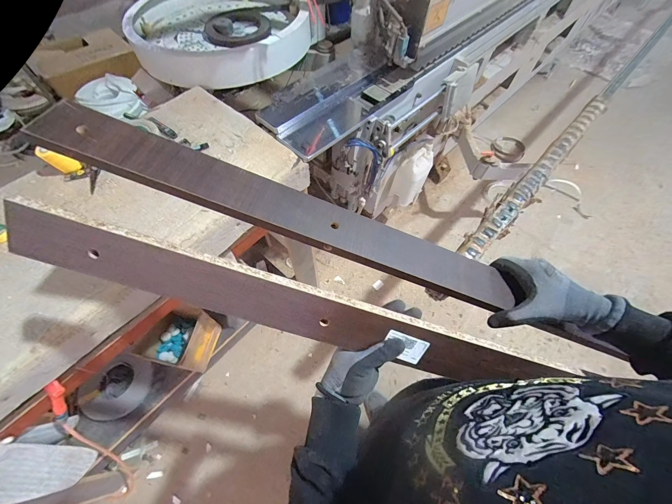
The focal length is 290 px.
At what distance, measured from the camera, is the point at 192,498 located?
1169mm

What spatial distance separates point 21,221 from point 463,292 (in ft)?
1.767

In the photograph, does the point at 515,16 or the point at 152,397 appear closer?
the point at 152,397

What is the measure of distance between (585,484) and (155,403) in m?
1.269

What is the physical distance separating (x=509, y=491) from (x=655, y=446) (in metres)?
0.092

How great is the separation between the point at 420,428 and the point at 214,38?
4.338 ft

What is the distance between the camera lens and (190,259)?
33.9 cm

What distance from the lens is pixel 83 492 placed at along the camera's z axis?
1.029 metres

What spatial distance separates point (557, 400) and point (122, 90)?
102.39 inches

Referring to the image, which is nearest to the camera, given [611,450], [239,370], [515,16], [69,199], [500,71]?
[611,450]

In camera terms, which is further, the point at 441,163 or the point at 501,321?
the point at 441,163

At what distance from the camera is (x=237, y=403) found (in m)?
1.345

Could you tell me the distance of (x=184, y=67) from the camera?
0.896m

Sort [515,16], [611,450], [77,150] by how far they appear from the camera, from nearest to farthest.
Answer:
[611,450] → [77,150] → [515,16]

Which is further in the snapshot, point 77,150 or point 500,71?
point 500,71

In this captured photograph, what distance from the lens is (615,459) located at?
0.584 feet

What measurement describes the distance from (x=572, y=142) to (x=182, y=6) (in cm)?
151.7

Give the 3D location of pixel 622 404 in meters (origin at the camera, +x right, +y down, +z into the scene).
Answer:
(0.220, 0.117, 0.222)

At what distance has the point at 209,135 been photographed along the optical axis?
2.716 feet

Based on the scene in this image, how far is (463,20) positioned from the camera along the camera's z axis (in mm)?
1074

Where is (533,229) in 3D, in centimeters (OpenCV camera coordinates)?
(134.4, -15.3, 197.0)

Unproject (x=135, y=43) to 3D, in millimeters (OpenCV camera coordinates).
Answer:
(-628, -653, 904)

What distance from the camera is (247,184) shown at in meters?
0.378
